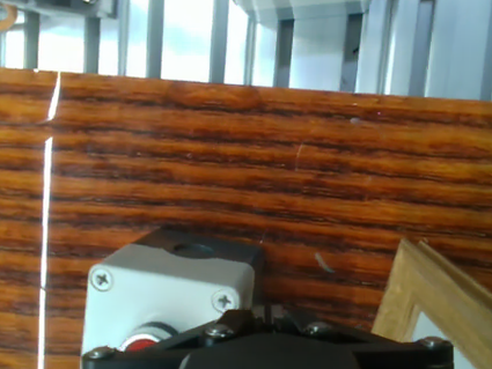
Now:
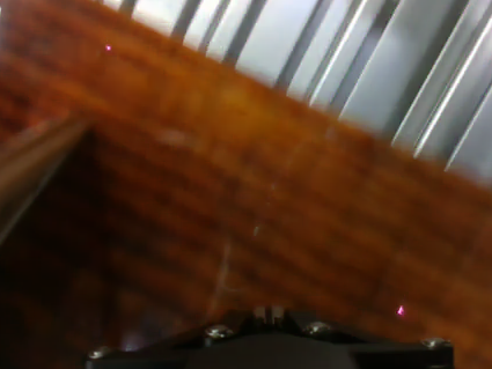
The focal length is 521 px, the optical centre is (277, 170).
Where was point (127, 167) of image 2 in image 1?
[482, 271]
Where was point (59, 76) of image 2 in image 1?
[367, 201]
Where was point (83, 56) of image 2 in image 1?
[387, 169]
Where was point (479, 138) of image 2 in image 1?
out of view
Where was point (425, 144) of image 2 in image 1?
out of view
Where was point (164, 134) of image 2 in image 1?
out of view
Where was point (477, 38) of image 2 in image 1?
out of view
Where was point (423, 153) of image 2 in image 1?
out of view
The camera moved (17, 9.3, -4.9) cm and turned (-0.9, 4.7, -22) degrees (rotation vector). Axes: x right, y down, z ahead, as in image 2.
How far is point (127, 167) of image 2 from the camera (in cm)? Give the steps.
Match in image 1: (482, 271)
Lens distortion: small
Corrected for the turn = (482, 271) rotated by (0.9, -4.7, 22) degrees = (385, 320)
Parallax in x = 385 - 127 = 258 px
Pixels from centre = 385 - 277 = 108 px
Depth = (focal length · move right - pixels from centre · move ahead) / parallax = (521 · 17 - 108 · (-4.9)) / 258 = (8857 - (-529.2)) / 258 = 9386.2 / 258 = 36.4 cm
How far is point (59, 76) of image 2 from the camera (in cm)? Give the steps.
Match in image 1: (367, 201)
Lens distortion: small
Corrected for the turn = (367, 201) rotated by (0.9, -4.7, 22) degrees = (308, 216)
Parallax in x = 308 - 59 = 249 px
Pixels from centre = 308 - 277 = 31 px
Depth = (focal length · move right - pixels from centre · move ahead) / parallax = (521 · 17 - 31 · (-4.9)) / 249 = (8857 - (-151.9)) / 249 = 9008.9 / 249 = 36.2 cm
